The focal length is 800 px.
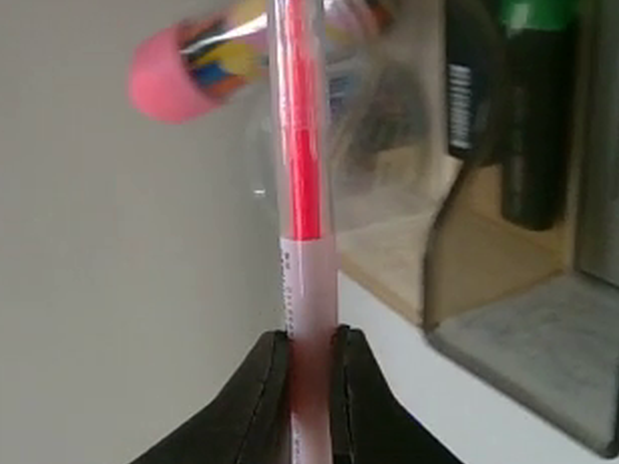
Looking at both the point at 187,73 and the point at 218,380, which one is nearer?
the point at 187,73

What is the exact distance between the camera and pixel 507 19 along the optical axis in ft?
0.845

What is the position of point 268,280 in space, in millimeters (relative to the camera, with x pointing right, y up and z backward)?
(-30, -36, -592)

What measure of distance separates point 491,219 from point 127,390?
382 millimetres

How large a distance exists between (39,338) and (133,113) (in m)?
0.163

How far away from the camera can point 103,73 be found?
1.513ft

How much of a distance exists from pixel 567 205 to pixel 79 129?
0.989 feet

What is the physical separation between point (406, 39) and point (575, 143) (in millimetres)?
87

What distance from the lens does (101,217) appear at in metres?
0.504

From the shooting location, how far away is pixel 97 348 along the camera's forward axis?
55.0cm

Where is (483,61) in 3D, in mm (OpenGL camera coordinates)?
(61, 60, -276)

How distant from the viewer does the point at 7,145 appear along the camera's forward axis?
454 millimetres

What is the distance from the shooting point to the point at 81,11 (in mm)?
439

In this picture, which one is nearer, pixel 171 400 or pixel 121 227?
pixel 121 227

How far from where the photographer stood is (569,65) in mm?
253

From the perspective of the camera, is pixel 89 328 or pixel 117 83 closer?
pixel 117 83

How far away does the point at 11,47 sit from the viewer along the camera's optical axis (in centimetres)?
43.0

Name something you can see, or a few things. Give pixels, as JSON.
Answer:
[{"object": "clear red-cored pen", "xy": [298, 117]}]
